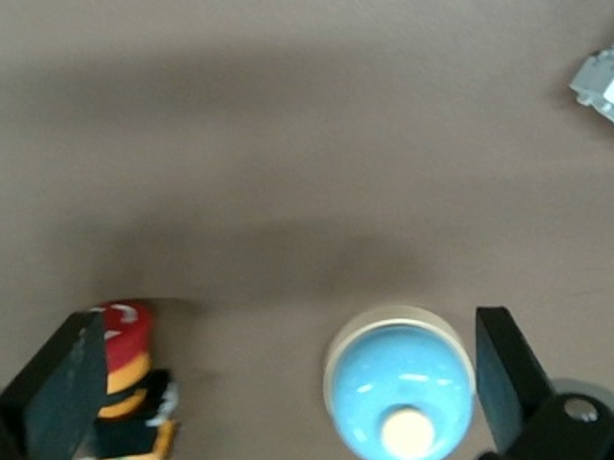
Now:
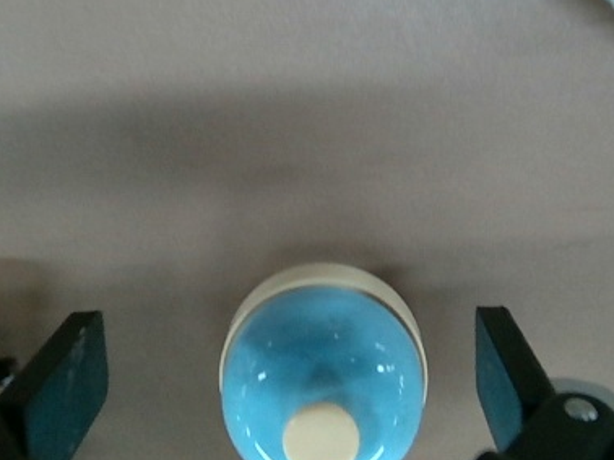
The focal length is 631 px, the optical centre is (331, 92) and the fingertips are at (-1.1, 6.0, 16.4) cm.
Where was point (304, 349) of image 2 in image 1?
[391, 370]
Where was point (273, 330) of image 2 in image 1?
[368, 356]
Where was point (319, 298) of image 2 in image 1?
[399, 333]
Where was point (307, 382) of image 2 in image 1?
[395, 393]
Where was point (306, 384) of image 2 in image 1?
[393, 394]
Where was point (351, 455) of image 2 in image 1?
[428, 443]
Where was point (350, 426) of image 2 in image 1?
[426, 423]
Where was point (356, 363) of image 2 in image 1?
[427, 379]
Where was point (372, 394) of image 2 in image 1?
[439, 399]
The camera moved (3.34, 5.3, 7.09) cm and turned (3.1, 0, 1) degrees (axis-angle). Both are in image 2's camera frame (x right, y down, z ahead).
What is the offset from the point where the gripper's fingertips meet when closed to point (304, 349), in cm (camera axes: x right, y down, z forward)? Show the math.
Match in image 1: (391, 370)
Lens distortion: small
With the camera's turn undone = (391, 370) rotated by (-3.1, 0, -1) degrees = (398, 411)
Disparity in x = 398 - 304 = 94 px
Pixels from centre = 398 - 331 = 67 px
Depth = (focal length × move right - pixels from centre × move ahead) / disparity = (631 × 3.34 - 67 × 7.09) / 94 = (2107.54 - 475.03) / 94 = 1632.51 / 94 = 17.4 cm
Right of the camera = (x - centre x) × depth / focal length = (304 - 331) × 17.4 / 631 = -0.7 cm
Down from the camera = (y - centre y) × depth / focal length = (349 - 92) × 17.4 / 631 = 7.1 cm
From the fingertips = (right, down, depth) - fingertips = (-0.7, 7.1, 17.4) - (-1.1, 6.0, 16.4) = (0.4, 1.1, 1.0) cm
Is that point where the fingertips would close? maybe
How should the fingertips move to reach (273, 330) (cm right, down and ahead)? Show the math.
Match in image 1: (368, 356)
Lens distortion: small
With the camera's turn undone = (368, 356) rotated by (-3.1, 0, -1) degrees = (374, 396)
Disparity in x = 374 - 273 = 101 px
Pixels from centre = 374 - 331 = 43 px
Depth = (focal length × move right - pixels from centre × move ahead) / disparity = (631 × 3.34 - 43 × 7.09) / 101 = (2107.54 - 304.87) / 101 = 1802.67 / 101 = 17.8 cm
Right of the camera = (x - centre x) × depth / focal length = (273 - 331) × 17.8 / 631 = -1.6 cm
Down from the camera = (y - centre y) × depth / focal length = (330 - 92) × 17.8 / 631 = 6.7 cm
From the fingertips = (right, down, depth) - fingertips = (-1.6, 6.7, 17.8) - (-1.1, 6.0, 16.4) = (-0.5, 0.7, 1.4) cm
Is that point where the fingertips would close? maybe
